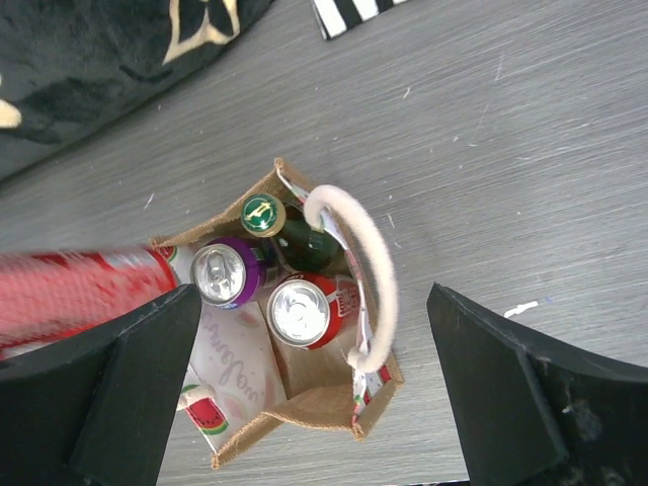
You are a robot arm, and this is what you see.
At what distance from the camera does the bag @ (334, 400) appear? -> 327 mm
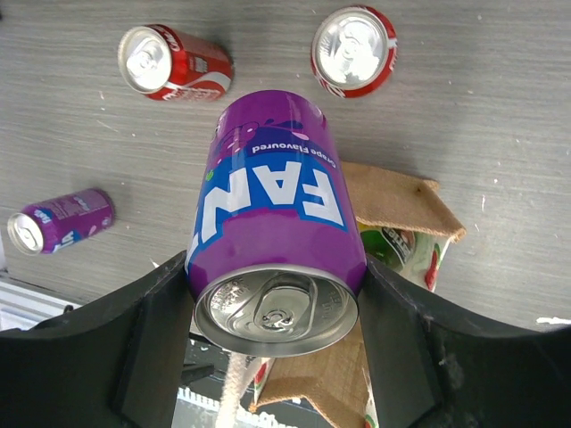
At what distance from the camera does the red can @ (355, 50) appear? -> 250 mm
